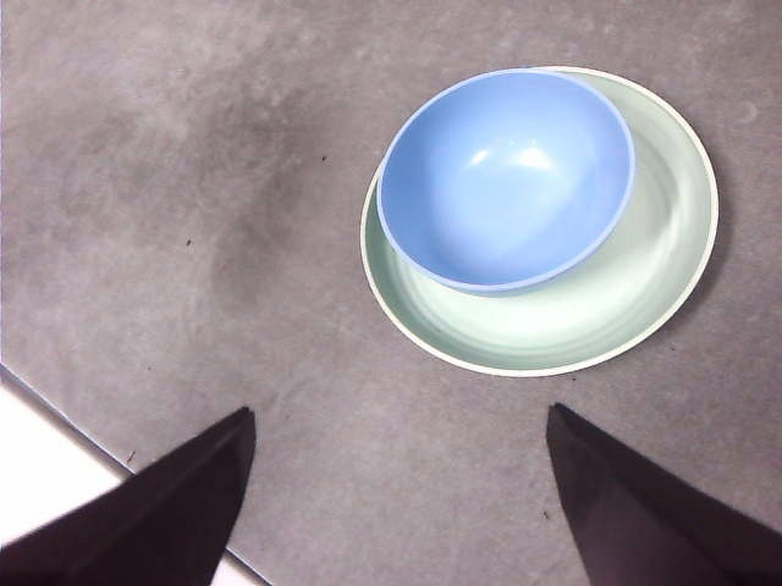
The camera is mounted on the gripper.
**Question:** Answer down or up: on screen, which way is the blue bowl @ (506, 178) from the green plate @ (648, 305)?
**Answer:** Up.

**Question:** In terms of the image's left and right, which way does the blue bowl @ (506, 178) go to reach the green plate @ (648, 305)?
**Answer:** Right.

